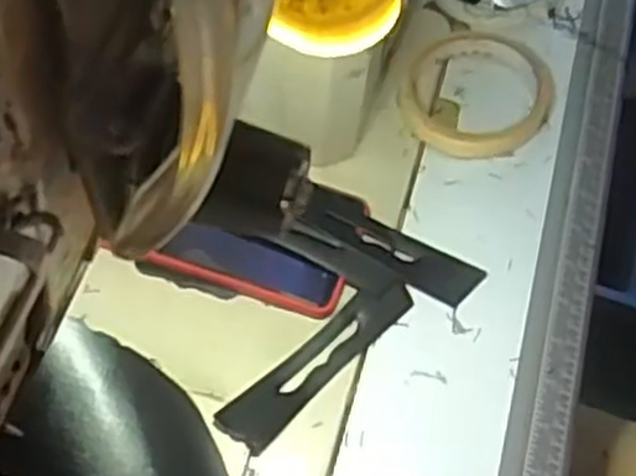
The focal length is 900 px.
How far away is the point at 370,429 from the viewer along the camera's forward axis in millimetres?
458

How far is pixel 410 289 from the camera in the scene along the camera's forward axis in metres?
0.50

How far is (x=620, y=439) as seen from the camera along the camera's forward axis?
0.58m

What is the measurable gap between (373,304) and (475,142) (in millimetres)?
118

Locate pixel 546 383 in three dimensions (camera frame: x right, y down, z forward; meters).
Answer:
(0.122, 0.078, 0.474)

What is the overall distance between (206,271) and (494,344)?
0.16 m

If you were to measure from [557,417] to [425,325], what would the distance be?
8.5 centimetres

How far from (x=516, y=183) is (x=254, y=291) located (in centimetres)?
17.0

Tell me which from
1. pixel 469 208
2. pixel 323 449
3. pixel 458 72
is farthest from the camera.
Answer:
pixel 458 72

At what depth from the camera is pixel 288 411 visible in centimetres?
46.0

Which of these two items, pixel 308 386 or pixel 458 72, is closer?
pixel 308 386

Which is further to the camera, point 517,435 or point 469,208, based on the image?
point 469,208

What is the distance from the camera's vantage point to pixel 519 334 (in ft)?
1.57

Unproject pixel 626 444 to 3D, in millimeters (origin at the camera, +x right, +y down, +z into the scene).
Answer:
(202, 135, 575)

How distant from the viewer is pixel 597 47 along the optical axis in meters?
0.59

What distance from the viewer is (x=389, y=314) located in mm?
492

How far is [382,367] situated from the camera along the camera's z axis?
476mm

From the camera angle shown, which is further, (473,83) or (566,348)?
(473,83)

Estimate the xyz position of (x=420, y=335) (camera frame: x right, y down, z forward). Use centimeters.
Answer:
(5.6, 5.3, 48.4)

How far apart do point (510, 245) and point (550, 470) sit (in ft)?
0.42

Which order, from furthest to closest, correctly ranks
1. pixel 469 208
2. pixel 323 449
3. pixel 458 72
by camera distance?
pixel 458 72 > pixel 469 208 > pixel 323 449

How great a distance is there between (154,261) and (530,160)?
0.752 ft

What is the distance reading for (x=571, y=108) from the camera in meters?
0.56
